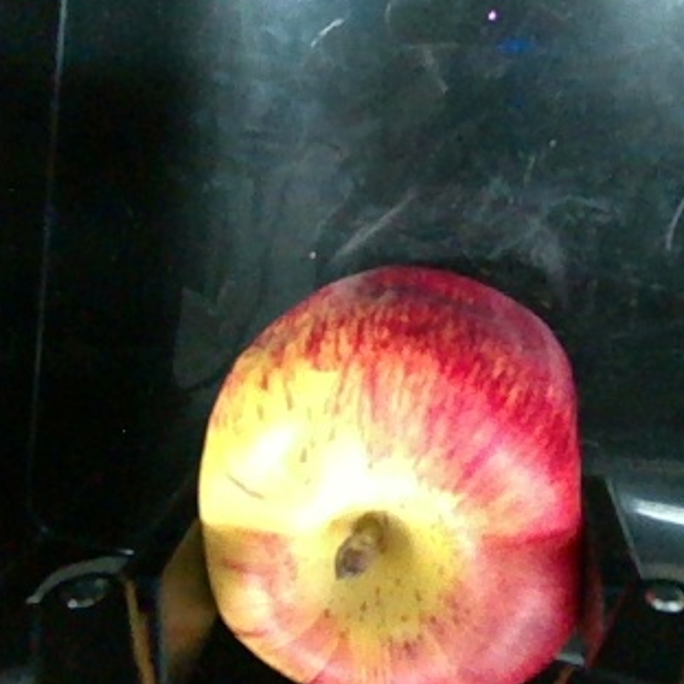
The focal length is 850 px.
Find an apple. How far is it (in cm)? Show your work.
Location: (389, 492)
Endpoints: (200, 491), (579, 491)
Size in the image = 579 - 200 = 379 px
Physical size ≈ 6.0 cm
Depth = focal length · physical size / size in the image = 850 · 6.0 / 379 = 13.5 cm
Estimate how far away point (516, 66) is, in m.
0.18
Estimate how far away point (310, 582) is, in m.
0.13
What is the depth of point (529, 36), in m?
0.17
